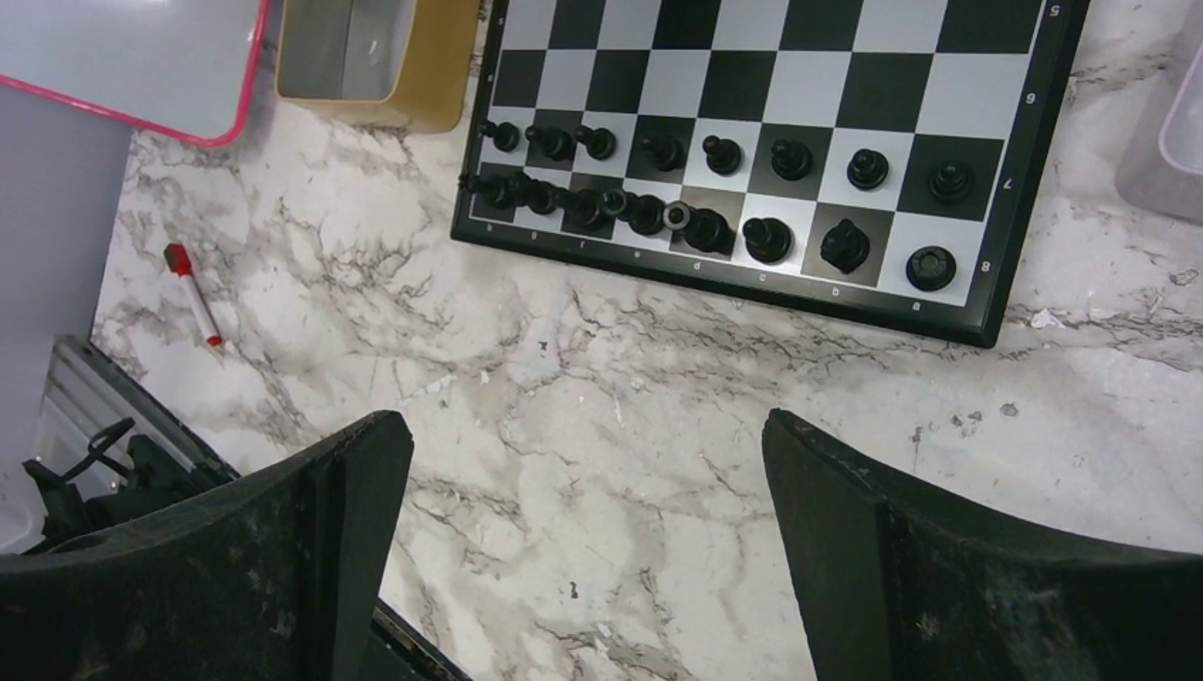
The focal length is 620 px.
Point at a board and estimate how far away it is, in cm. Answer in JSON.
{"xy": [925, 81], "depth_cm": 24.4}
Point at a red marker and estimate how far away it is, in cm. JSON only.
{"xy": [178, 256], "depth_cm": 52.6}
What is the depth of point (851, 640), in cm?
9.7
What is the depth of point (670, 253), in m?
0.296
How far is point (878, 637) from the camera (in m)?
0.086
